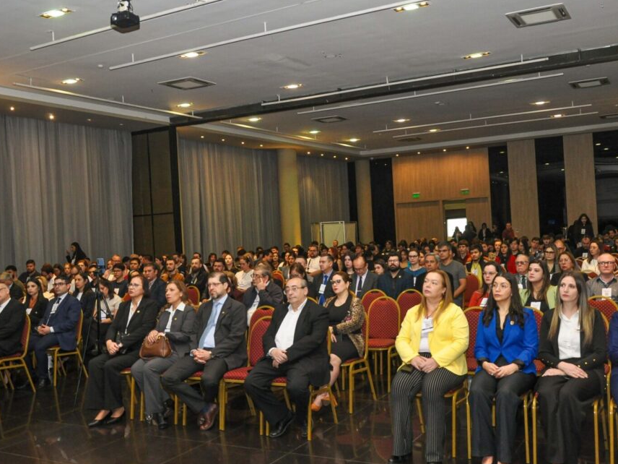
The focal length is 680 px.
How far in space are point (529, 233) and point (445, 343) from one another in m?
18.6

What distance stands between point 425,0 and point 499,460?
16.1 feet

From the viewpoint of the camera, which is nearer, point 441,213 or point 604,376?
point 604,376

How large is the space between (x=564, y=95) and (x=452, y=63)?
14.6 ft

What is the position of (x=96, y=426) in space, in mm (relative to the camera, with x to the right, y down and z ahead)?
(-1830, 1671, 5961)

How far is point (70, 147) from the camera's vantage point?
1529 cm

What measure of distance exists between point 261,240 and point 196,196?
132 inches

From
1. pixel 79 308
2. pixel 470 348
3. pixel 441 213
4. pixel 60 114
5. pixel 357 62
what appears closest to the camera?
pixel 470 348

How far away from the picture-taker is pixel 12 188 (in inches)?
556

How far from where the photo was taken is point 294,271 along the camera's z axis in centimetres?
836

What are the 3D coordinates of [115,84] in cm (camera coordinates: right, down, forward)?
(-331, -252, 1182)

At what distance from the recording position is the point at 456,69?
1171cm

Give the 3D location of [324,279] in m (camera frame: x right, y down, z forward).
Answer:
(0.19, 0.57, 8.24)

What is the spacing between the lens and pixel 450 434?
5.08 m

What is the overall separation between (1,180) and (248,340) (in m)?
10.1

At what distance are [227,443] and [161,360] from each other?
1062 mm

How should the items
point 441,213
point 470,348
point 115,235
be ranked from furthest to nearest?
point 441,213 → point 115,235 → point 470,348

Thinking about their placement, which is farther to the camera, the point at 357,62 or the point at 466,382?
the point at 357,62

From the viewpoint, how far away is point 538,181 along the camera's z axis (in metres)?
21.9

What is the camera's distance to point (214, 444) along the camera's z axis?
17.2ft

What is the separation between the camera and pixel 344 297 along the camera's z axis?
254 inches

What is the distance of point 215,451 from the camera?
16.7 ft

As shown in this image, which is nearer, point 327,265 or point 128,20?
point 128,20
